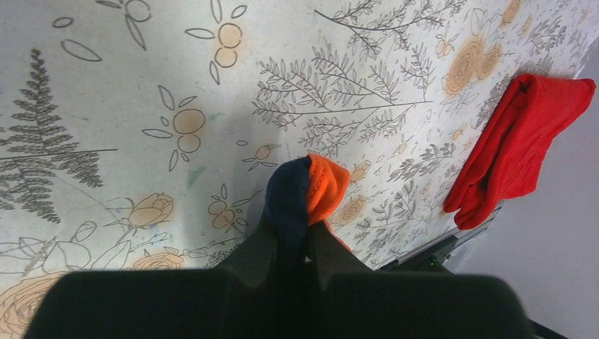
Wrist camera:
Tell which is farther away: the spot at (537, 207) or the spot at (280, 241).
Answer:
the spot at (537, 207)
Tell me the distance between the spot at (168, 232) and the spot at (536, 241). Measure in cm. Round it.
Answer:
It's about 70 cm.
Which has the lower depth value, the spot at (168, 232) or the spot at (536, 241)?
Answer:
The spot at (168, 232), by the look of it.
